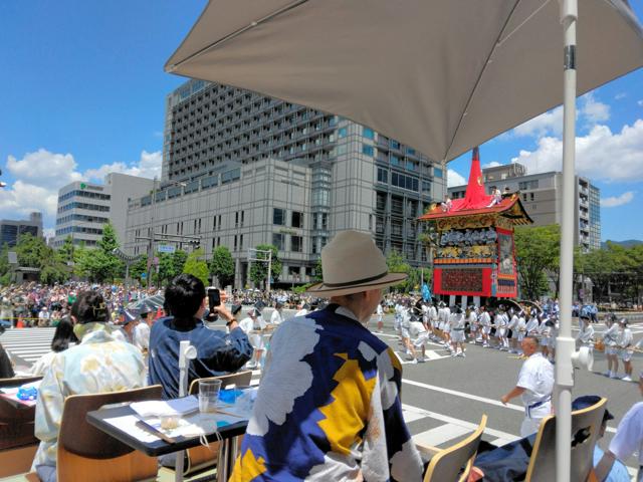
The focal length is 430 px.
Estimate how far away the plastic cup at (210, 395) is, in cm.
260.4
